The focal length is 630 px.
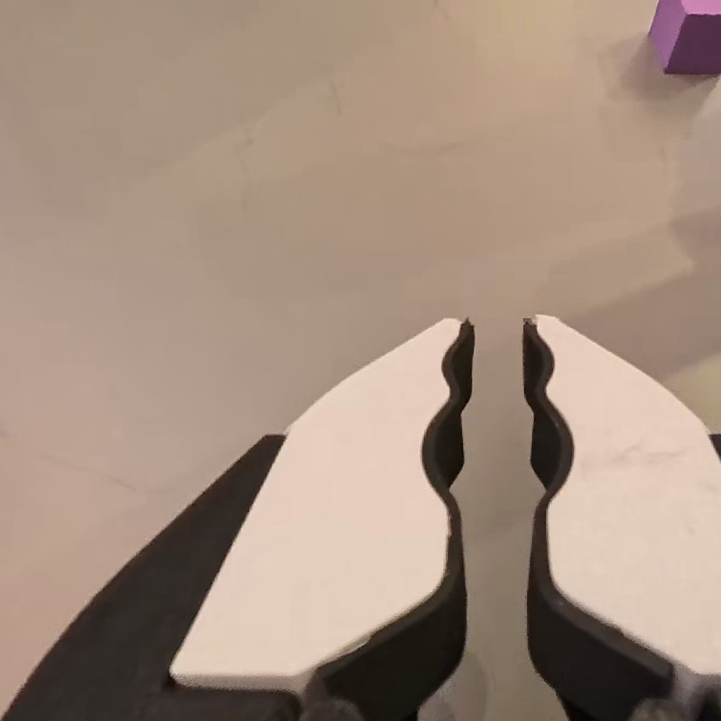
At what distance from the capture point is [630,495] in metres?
0.077

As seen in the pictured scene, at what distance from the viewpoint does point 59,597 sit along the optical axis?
0.172m

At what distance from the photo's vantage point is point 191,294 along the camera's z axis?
206 millimetres

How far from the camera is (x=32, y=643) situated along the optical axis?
168 millimetres

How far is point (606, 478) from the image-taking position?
0.080 metres

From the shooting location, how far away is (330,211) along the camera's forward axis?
214 millimetres

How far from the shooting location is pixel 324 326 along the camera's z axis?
19.7 cm

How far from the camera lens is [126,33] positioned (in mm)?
256
